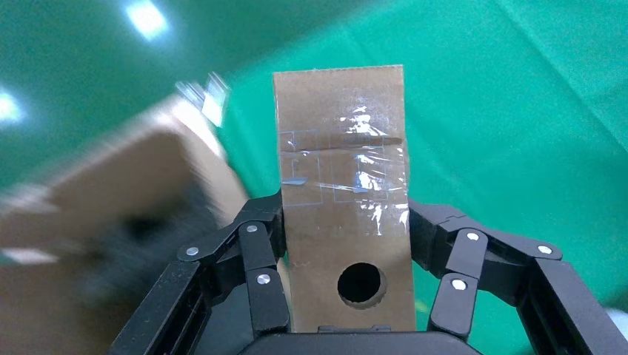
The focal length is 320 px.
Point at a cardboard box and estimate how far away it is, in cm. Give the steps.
Pixel: (341, 123)
Edge pixels: (283, 204), (406, 198)
Size in the image = √((406 - 283)² + (204 - 198)²) = 123 px
Physical size ≈ 5.0 cm
Depth = focal length · physical size / size in the image = 320 · 5.0 / 123 = 13.0 cm
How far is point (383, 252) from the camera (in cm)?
13.1
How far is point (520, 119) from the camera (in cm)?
27.5
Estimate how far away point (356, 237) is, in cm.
13.1
